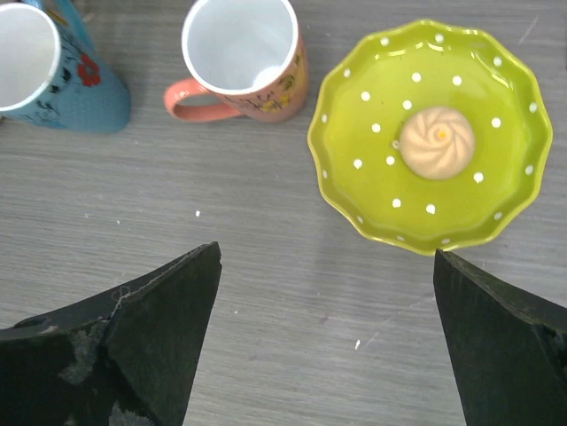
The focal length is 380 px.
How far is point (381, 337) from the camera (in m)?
0.326
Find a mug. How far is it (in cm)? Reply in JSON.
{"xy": [243, 44], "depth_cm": 29.5}
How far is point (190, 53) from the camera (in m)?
0.262
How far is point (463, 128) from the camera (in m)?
0.294
